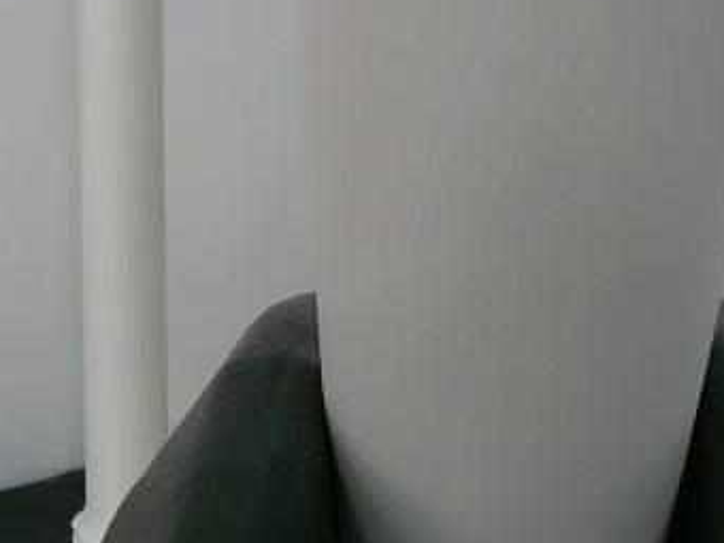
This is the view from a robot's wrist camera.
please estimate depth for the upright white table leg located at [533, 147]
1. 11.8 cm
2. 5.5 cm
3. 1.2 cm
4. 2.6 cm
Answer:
2
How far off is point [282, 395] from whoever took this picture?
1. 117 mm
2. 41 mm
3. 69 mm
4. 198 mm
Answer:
3
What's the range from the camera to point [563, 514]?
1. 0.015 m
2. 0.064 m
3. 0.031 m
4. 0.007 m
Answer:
2
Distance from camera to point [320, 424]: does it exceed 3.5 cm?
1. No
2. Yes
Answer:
2
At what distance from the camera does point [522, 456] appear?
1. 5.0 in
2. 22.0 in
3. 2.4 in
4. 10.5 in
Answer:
3
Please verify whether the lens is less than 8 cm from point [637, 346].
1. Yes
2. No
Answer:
1
